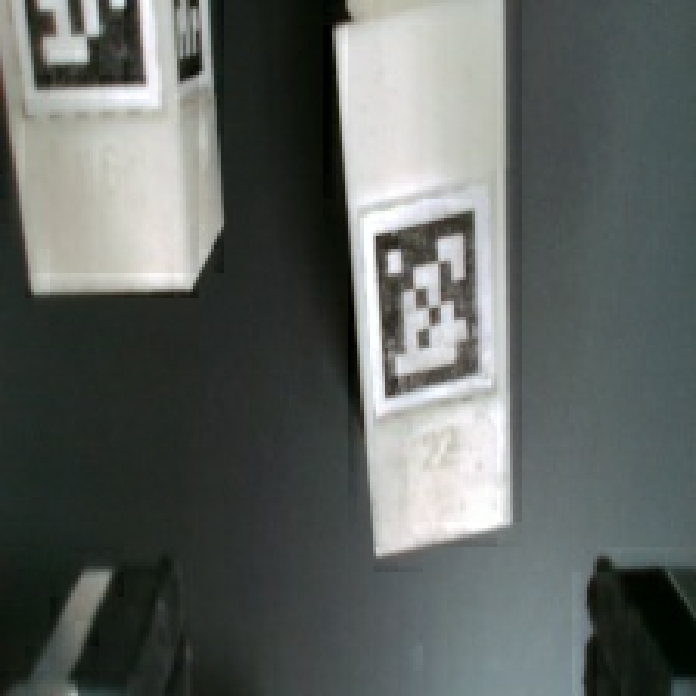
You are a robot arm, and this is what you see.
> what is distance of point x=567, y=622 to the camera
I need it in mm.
153 mm
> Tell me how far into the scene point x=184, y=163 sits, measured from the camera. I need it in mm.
90 mm
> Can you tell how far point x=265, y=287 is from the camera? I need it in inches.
5.0 in
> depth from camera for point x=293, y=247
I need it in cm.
12.5 cm
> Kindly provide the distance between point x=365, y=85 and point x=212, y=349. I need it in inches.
2.5 in
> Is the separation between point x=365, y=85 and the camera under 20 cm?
yes
